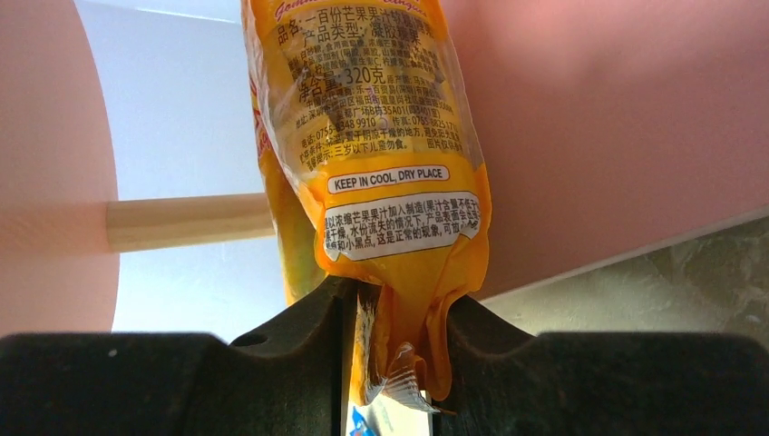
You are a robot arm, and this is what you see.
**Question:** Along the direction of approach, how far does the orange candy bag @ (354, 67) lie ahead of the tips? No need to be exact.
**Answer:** 0.02 m.

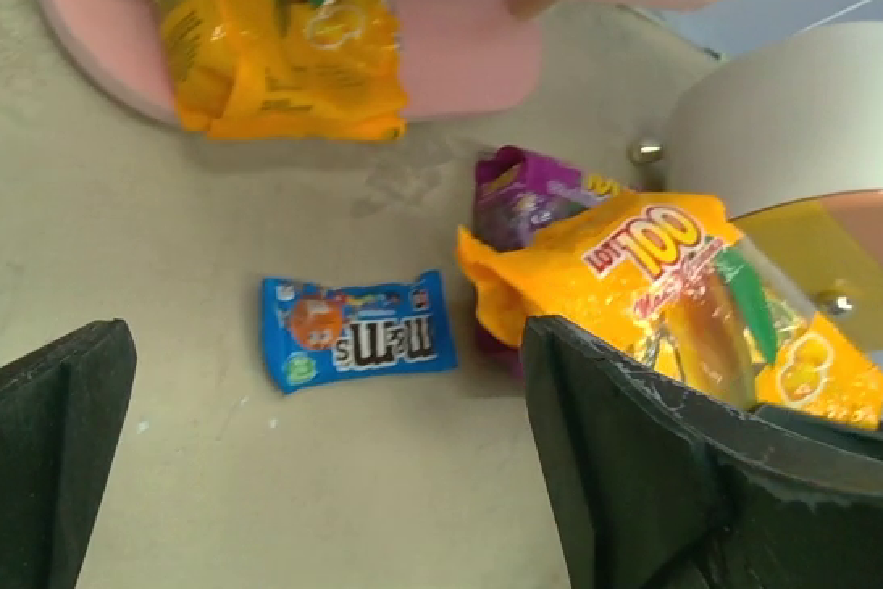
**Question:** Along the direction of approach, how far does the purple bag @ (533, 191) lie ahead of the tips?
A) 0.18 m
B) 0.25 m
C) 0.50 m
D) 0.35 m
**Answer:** B

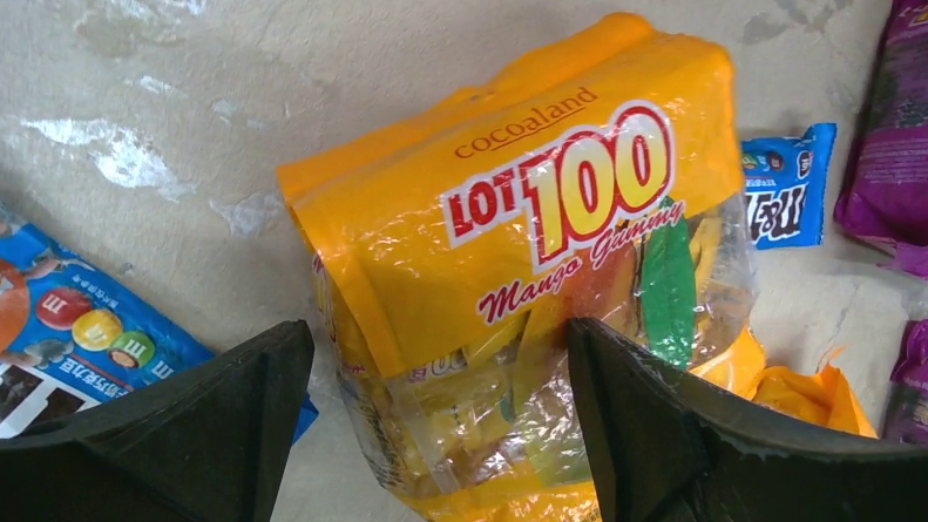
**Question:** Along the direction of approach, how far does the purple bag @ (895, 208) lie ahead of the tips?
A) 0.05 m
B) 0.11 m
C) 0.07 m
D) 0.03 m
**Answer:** B

